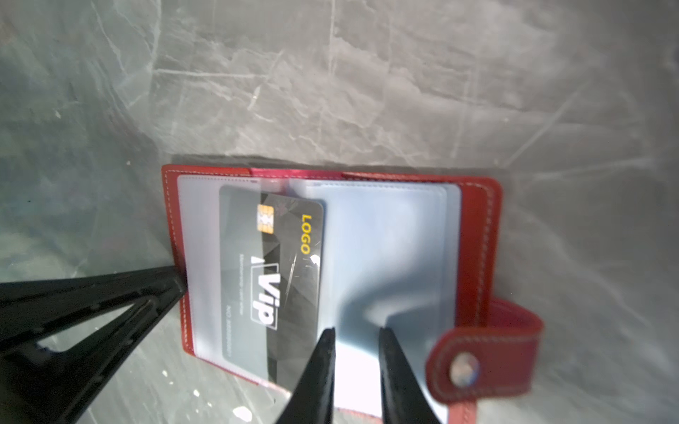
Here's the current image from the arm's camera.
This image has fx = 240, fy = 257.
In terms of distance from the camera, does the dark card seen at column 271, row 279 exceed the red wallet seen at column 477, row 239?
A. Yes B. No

A

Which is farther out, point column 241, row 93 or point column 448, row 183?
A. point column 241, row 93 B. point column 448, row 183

A

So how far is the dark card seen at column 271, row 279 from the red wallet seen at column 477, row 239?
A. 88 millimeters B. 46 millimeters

A

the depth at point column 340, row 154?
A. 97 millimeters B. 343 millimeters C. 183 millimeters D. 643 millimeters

A

